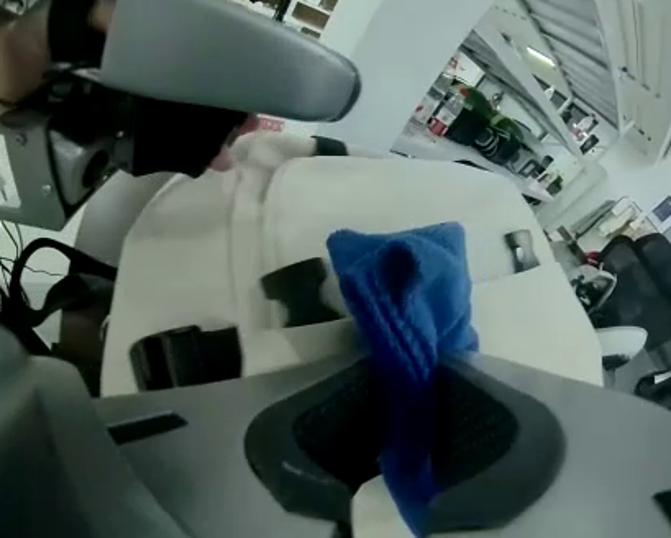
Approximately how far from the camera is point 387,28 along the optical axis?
313mm

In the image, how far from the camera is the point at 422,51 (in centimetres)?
35.9

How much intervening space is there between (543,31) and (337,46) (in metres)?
1.503

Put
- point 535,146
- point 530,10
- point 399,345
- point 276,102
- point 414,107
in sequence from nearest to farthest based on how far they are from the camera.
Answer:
point 276,102, point 399,345, point 414,107, point 530,10, point 535,146

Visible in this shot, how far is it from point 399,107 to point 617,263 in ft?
4.094

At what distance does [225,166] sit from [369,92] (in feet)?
1.486

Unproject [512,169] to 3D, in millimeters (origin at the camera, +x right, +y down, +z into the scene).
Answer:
(1083, -606, 1182)

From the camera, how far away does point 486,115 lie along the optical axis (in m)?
0.845

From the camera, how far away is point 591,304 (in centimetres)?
72.5

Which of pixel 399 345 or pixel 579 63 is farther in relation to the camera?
pixel 579 63

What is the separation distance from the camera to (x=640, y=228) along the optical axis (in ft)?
6.840

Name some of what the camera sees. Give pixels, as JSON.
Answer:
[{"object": "cloth", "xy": [402, 297]}, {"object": "backpack", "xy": [374, 205]}]

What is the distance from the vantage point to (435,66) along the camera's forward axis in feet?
1.286

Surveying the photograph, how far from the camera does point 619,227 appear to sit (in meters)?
2.429

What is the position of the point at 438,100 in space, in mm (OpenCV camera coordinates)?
(300, -530, 614)

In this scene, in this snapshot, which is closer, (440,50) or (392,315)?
(392,315)

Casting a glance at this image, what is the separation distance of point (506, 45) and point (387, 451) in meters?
0.871

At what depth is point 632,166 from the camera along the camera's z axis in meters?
2.088
